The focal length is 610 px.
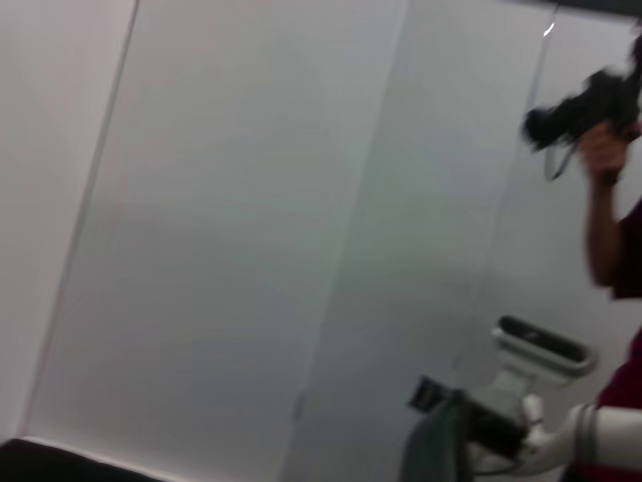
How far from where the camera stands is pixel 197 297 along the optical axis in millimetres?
917

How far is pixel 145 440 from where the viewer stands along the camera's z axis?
897 millimetres

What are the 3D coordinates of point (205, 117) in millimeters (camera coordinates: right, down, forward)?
(-167, -193, 939)

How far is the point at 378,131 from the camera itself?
3.128ft

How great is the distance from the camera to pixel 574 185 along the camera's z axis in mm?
969

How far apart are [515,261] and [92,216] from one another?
64.7 centimetres

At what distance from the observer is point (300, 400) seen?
3.014 feet

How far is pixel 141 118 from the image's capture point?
0.933 m

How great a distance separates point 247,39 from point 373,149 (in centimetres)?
25.8

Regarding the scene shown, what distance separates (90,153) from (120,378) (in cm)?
33.7

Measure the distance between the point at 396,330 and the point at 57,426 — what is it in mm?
515

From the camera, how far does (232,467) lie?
905mm

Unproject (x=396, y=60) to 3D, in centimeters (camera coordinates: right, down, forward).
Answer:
(12.9, -28.7, 96.3)

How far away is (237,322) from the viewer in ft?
3.015
